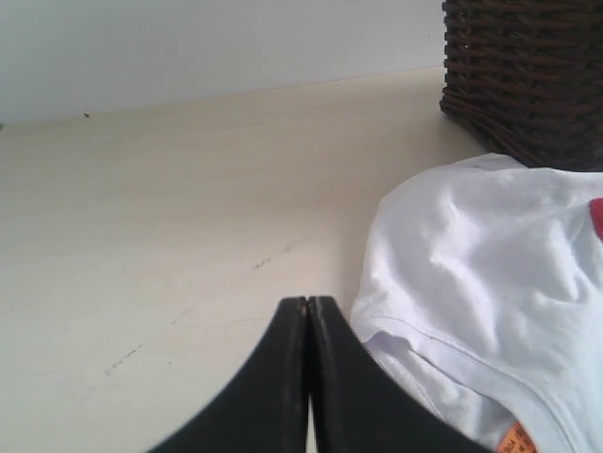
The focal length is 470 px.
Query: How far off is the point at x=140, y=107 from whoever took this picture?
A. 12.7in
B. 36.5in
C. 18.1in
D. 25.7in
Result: D
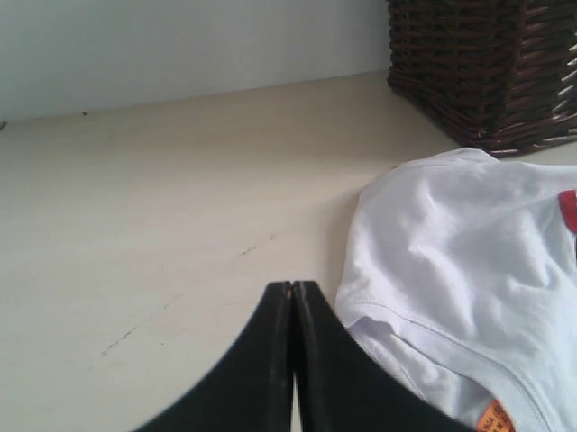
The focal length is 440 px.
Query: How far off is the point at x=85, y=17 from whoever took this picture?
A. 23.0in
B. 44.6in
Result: A
